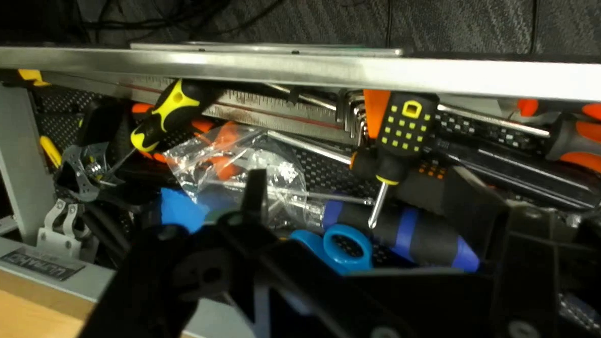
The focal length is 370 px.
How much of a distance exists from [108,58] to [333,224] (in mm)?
235

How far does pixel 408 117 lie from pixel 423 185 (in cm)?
5.9

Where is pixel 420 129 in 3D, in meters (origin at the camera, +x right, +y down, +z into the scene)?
(0.087, -0.029, 0.269)

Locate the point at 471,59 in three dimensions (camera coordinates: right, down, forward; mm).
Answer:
(109, -70, 237)

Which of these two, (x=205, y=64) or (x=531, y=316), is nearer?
(x=531, y=316)

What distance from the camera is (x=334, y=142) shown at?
1.072 feet

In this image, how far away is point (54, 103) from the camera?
1.398 ft

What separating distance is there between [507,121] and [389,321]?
255 millimetres

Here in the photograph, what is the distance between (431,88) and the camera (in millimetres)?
251

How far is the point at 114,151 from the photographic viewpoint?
395mm

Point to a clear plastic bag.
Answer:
[240, 169]

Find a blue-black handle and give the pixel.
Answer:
[419,235]

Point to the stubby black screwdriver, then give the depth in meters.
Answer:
(403,128), 0.274 meters

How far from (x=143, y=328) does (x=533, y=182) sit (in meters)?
0.274

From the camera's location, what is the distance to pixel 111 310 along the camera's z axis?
80 millimetres

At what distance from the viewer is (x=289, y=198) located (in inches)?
13.65

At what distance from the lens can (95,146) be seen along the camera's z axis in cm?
38.6

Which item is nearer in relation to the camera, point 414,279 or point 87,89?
point 414,279

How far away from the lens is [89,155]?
15.24 inches

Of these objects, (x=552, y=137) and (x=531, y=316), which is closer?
(x=531, y=316)
